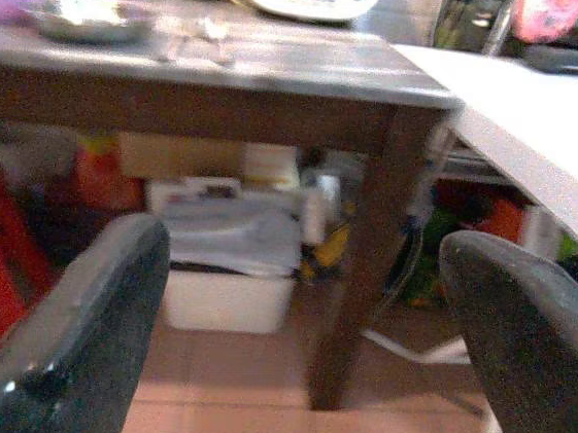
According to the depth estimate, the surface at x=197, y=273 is 36.3 inches from the camera.
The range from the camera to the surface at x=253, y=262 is 35.9 inches.
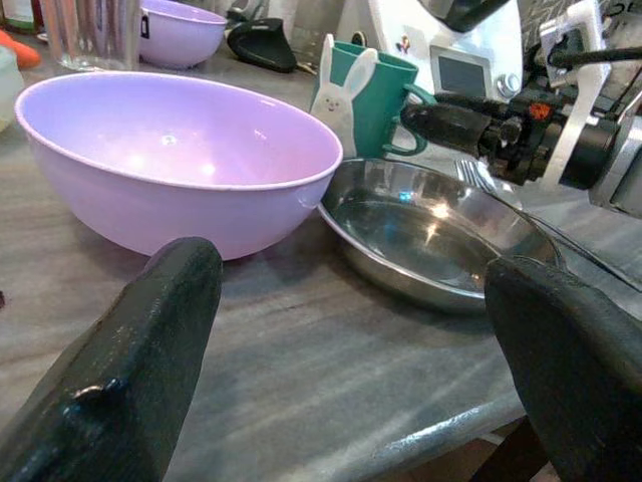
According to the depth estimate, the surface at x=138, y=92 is 8.9 inches from the camera.
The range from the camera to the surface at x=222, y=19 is 20.7 inches.
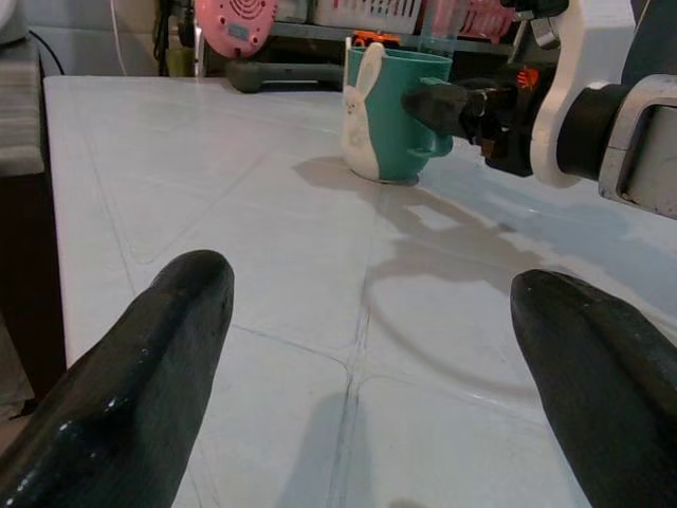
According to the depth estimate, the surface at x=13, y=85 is 19.4 inches from the camera.
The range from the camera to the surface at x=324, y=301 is 8.3 inches.
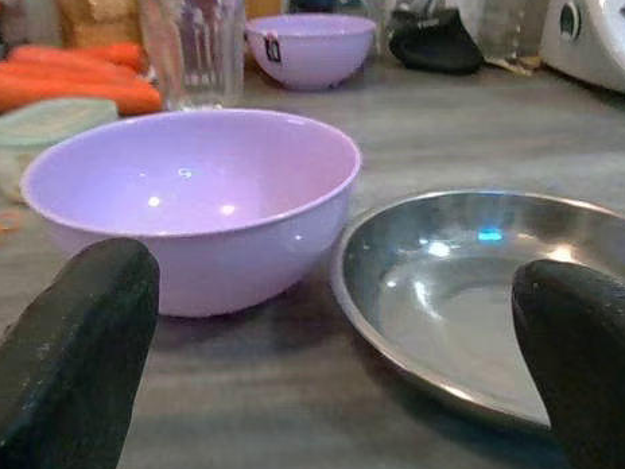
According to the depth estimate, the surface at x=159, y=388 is 8.0 inches from the camera.
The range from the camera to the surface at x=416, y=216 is 10.5 inches.
